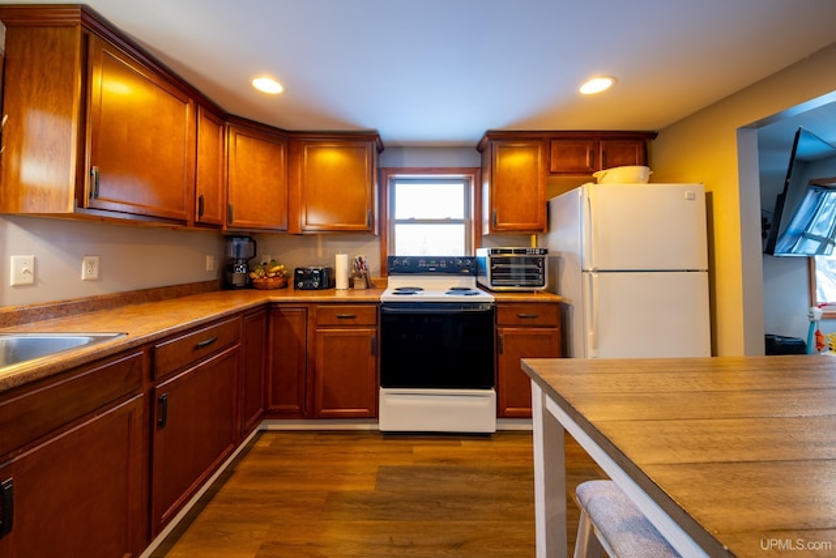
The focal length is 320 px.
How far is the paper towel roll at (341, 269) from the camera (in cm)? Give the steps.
Opposite edges: (341, 253), (342, 290)
Real size ≈ 29.2 cm
Apparent size = √((342 − 341)² + (290 − 253)²) = 37 px
Depth = focal length × real size ÷ apparent size = 320 × 29.2 ÷ 37 = 252.5 cm
